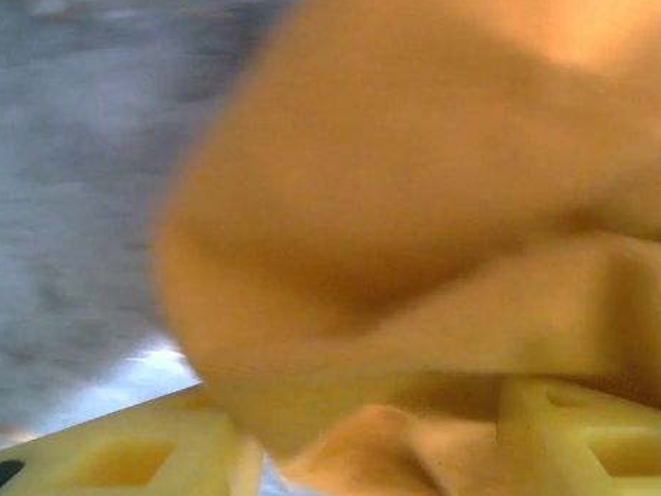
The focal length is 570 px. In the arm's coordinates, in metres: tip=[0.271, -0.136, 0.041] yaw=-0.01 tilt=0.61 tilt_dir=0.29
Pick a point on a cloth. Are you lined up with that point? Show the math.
Cloth: at (489, 164)
Spot straight below the gripper: (378, 403)
Offset right in the picture: about 0.022 m
Offset up in the picture: about 0.037 m
Picture right, in the arm's axes = (cos(yaw), sin(yaw)) = (cos(-0.01), sin(-0.01)) = (1.000, -0.010)
Picture up, in the arm's axes = (-sin(yaw), cos(yaw)) = (0.010, 1.000)
Move = offset right * picture right + offset up * picture up = 0.022 * (1.000, -0.010) + 0.037 * (0.010, 1.000) = (0.022, 0.037) m
Target = tip + move = (0.271, -0.136) + (0.022, 0.037) = (0.293, -0.099) m
Distance to move = sqrt(0.022^2 + 0.037^2) = 0.043 m
Lined up (within 0.02 m)? 0.043 >= 0.02, so no
